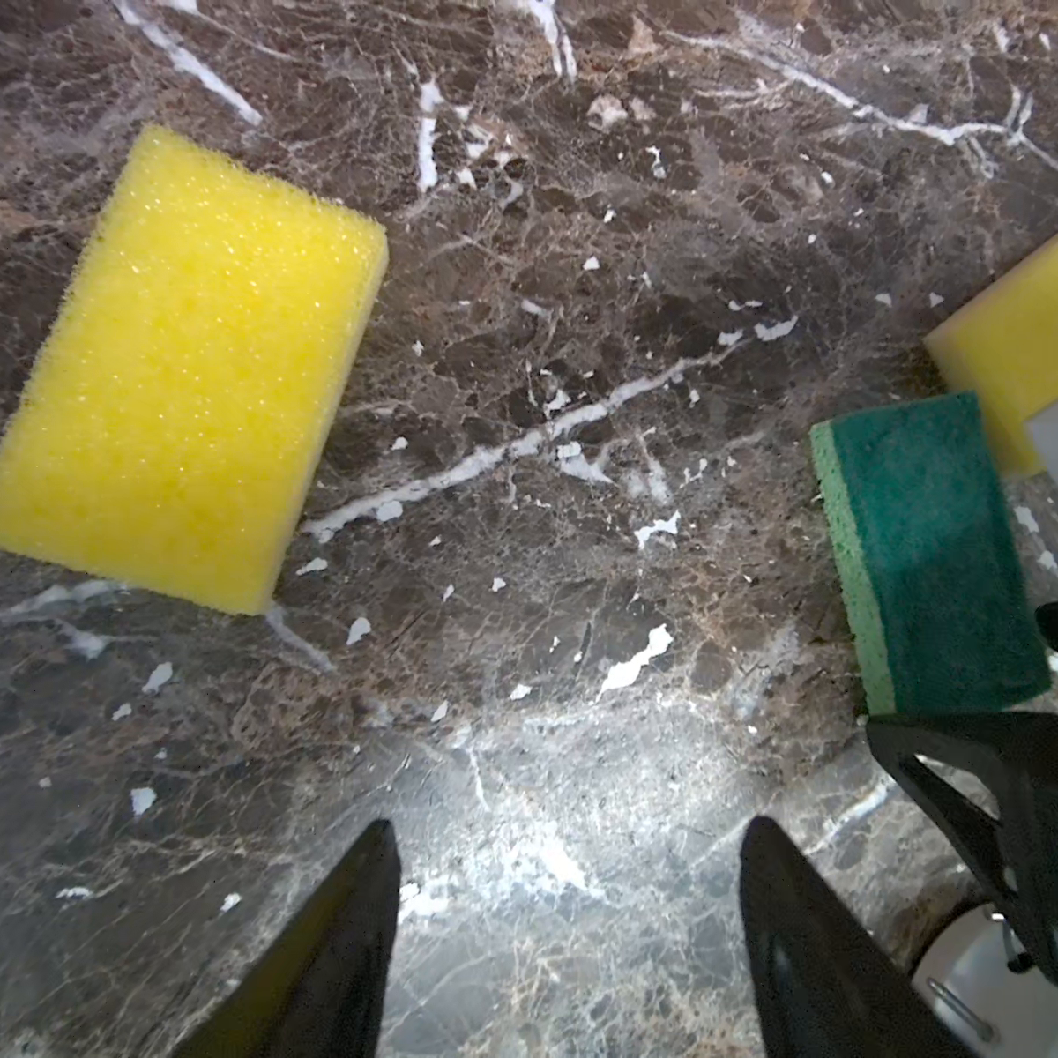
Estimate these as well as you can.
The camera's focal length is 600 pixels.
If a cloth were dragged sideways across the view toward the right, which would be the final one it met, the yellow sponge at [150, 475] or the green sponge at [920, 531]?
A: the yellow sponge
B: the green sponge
B

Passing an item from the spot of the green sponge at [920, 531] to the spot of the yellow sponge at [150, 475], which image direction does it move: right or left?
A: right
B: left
B

